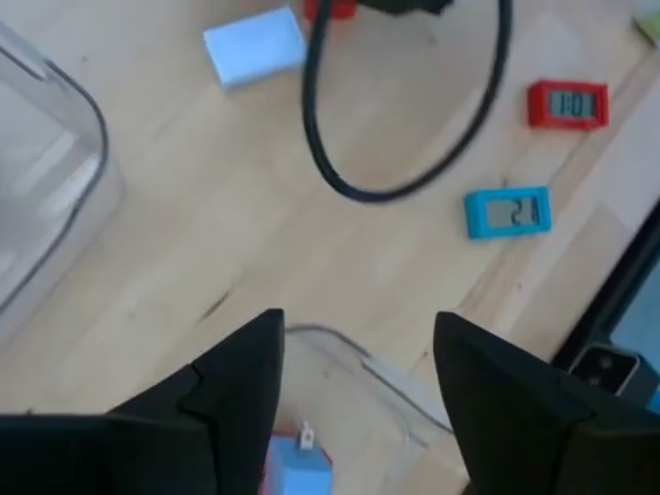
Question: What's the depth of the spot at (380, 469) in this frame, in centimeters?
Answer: 31.5cm

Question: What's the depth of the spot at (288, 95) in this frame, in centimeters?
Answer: 30.7cm

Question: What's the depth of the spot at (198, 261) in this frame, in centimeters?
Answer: 28.7cm

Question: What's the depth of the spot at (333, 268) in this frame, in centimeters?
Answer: 31.1cm

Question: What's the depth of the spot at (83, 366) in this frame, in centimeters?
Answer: 26.6cm

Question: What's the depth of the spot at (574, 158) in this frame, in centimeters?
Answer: 37.0cm

